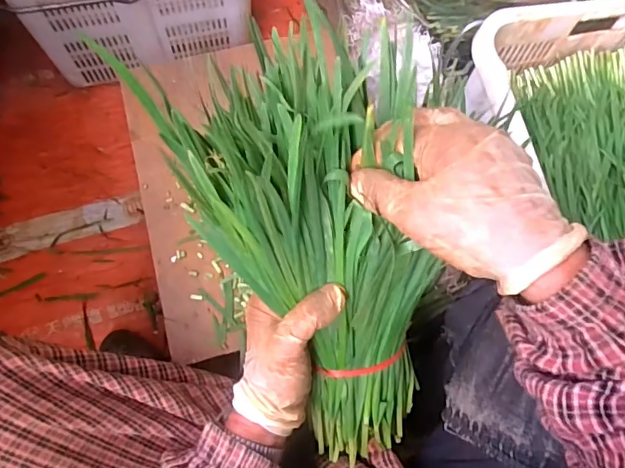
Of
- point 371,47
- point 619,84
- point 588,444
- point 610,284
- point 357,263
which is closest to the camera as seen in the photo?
point 610,284

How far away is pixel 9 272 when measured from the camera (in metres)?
0.73

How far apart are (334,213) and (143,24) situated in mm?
639

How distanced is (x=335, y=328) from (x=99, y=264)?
0.55 meters

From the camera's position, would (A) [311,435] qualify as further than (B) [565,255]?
Yes

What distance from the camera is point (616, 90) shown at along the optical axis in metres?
0.73

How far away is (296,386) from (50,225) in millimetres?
588

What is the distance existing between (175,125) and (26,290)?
0.60m

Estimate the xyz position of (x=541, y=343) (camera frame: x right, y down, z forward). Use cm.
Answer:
(12.4, 6.0, 27.2)

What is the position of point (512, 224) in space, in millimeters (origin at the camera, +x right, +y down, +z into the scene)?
(100, -5, 251)

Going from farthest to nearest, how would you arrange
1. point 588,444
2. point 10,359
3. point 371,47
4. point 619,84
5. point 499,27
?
point 371,47, point 619,84, point 499,27, point 10,359, point 588,444

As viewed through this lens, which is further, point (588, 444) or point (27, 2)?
point (27, 2)

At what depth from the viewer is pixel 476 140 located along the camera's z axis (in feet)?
0.86

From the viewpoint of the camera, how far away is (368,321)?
0.36 m

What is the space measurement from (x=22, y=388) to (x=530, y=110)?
682mm

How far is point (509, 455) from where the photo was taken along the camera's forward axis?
440 millimetres

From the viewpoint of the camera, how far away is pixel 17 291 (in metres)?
0.73

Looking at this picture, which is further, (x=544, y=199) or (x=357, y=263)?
(x=357, y=263)

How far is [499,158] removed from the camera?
0.26 meters

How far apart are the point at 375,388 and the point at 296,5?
832 millimetres

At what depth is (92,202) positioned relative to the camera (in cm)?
80.7

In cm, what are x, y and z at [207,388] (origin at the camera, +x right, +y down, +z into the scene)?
(-10.4, 15.3, 49.0)

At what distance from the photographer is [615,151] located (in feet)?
2.19
